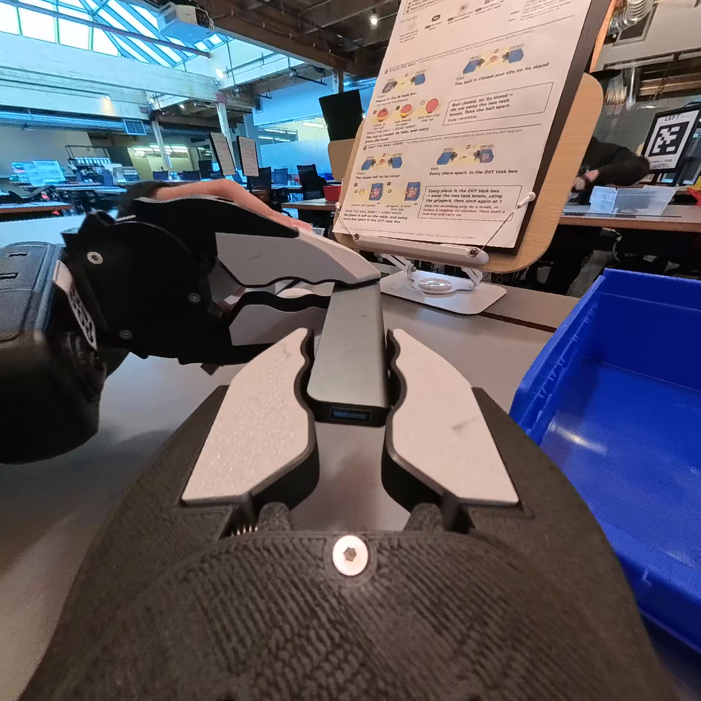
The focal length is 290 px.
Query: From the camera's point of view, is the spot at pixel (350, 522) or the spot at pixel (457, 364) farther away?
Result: spot at pixel (457, 364)
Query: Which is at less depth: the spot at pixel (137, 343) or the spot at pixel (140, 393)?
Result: spot at pixel (137, 343)
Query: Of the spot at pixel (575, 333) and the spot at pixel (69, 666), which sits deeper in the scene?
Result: spot at pixel (575, 333)
